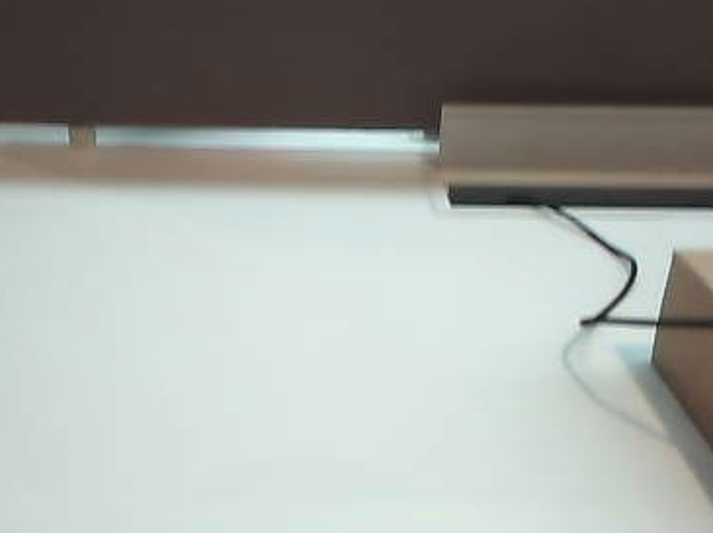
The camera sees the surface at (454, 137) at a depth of 0.771 meters.
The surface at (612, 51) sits 0.774 meters from the camera.
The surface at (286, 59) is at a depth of 0.769 meters.
